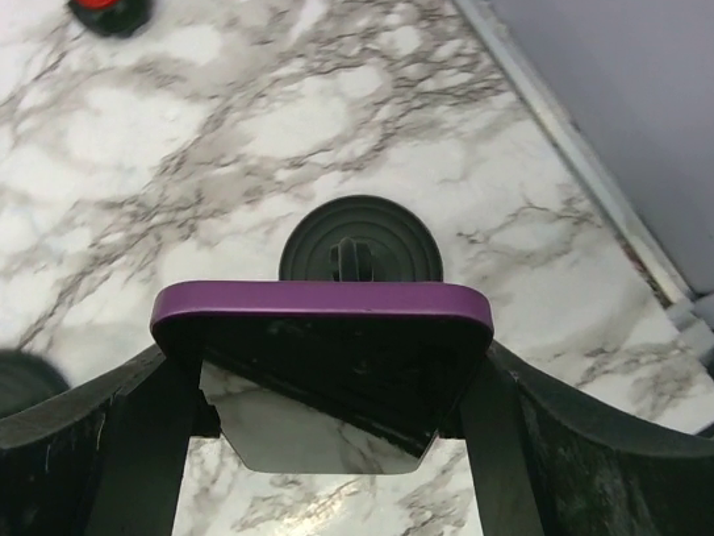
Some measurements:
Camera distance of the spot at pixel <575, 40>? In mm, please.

341 millimetres

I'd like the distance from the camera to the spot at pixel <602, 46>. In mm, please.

322 millimetres

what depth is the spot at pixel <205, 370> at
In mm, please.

122 millimetres

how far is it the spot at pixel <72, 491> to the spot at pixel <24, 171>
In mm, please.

374 millimetres

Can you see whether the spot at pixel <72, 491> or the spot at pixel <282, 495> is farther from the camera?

the spot at pixel <282, 495>

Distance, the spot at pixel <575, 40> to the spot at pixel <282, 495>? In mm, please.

366 millimetres

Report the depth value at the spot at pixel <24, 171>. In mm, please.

375 millimetres

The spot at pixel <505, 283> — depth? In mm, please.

359 millimetres

